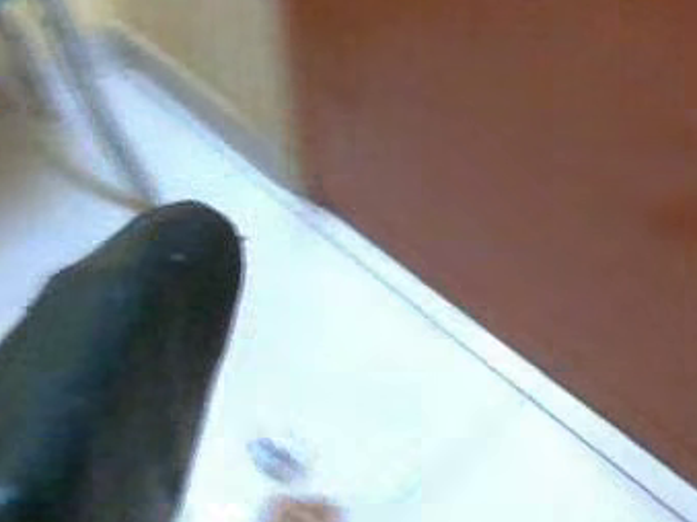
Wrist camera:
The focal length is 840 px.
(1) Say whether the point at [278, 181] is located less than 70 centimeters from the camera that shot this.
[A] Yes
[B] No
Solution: B
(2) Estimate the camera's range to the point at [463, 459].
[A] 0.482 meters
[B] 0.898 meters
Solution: B
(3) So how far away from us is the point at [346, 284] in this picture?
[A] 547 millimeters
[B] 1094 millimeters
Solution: B
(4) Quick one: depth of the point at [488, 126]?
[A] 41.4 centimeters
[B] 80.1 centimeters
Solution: B
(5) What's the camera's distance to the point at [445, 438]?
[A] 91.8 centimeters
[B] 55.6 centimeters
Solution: A
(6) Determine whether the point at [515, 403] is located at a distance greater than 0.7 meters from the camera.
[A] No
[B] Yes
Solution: B
